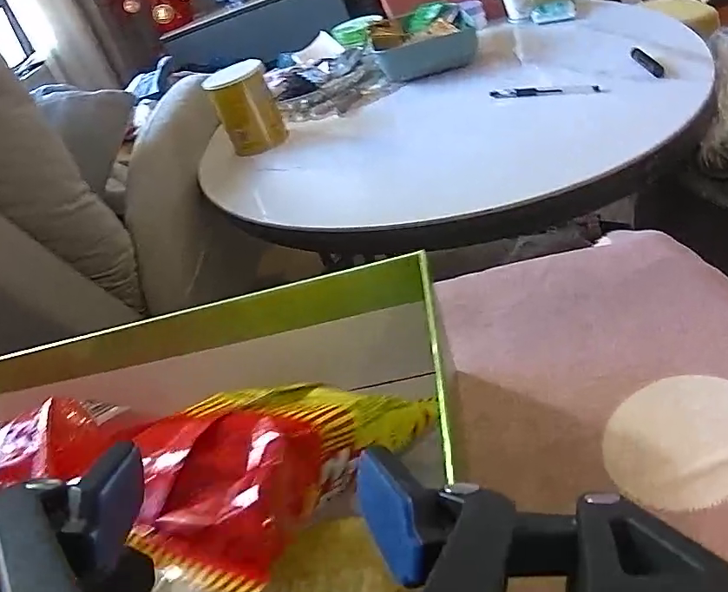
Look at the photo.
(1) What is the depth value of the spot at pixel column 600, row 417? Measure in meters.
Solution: 0.252 meters.
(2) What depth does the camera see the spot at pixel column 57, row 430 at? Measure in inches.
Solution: 9.7 inches.
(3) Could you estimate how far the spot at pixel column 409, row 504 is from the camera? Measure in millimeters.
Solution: 100 millimeters.
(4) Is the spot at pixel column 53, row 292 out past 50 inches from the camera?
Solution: No.
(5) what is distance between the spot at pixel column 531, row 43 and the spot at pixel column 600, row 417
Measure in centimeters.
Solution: 79.5 centimeters.
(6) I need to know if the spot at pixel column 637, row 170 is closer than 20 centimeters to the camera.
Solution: No.
